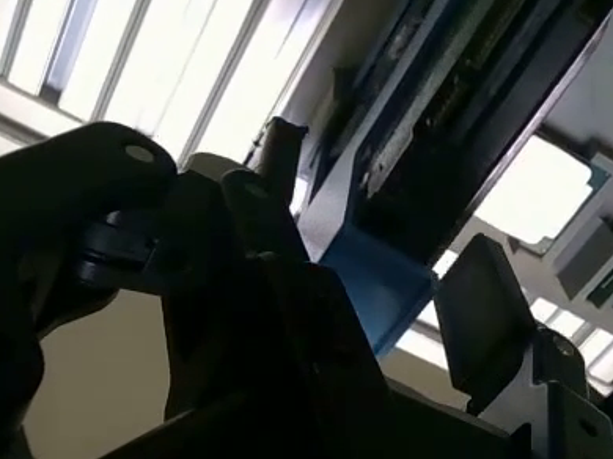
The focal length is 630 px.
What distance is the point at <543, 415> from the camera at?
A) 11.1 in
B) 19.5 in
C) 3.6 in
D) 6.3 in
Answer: C) 3.6 in
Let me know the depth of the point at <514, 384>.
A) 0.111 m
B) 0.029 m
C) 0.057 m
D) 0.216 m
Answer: A) 0.111 m
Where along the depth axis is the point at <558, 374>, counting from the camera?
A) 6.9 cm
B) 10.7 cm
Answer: B) 10.7 cm
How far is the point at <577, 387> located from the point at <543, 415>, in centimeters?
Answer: 1.9 cm.
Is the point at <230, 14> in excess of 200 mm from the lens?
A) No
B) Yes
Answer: B) Yes
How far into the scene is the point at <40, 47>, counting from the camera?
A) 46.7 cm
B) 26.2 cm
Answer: B) 26.2 cm
